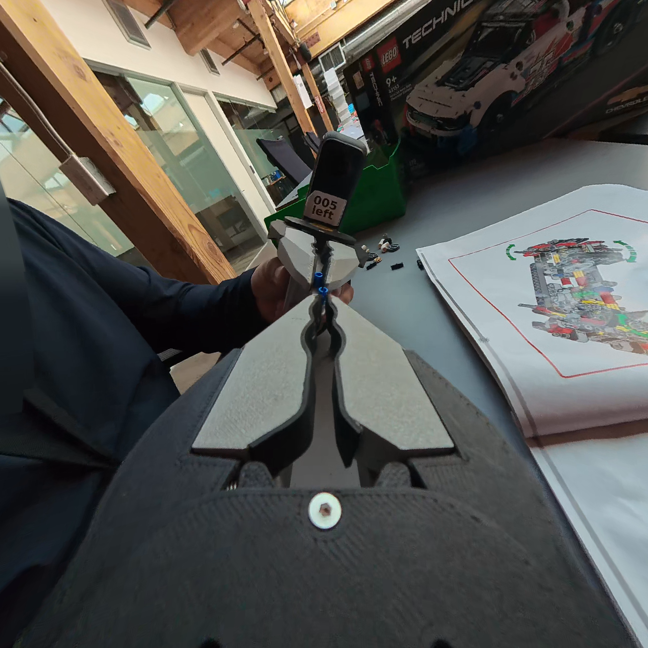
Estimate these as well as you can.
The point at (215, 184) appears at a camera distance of 4.130 m.
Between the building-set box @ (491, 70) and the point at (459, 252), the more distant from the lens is the building-set box @ (491, 70).
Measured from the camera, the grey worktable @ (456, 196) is 0.460 m away.
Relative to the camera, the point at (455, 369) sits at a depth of 0.201 m.
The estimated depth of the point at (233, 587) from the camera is 0.041 m.
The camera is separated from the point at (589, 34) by 0.379 m.
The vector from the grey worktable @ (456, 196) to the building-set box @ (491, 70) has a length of 0.217 m.
